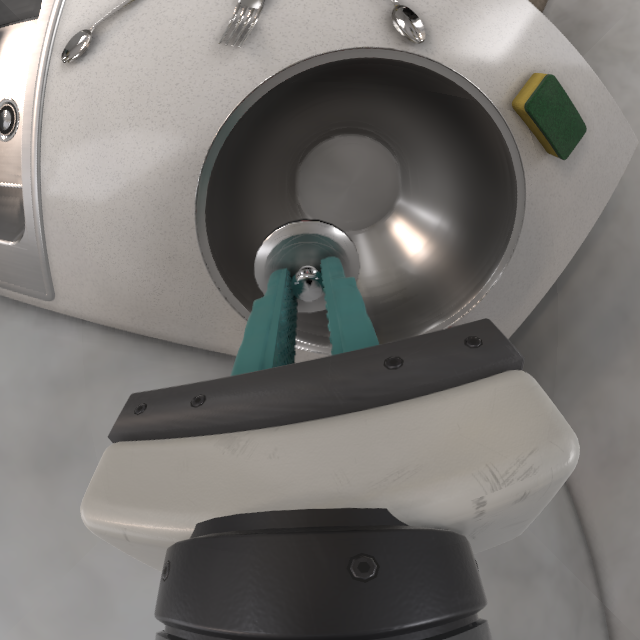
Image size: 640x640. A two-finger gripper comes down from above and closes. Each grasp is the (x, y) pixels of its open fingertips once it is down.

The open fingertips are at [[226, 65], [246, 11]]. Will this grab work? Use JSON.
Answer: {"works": false, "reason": "slips"}

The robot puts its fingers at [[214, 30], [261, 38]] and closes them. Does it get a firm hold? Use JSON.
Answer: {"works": true}

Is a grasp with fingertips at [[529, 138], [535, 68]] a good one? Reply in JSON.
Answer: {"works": true}

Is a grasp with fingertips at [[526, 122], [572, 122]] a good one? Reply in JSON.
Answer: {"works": false, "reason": "finger_hits_object"}

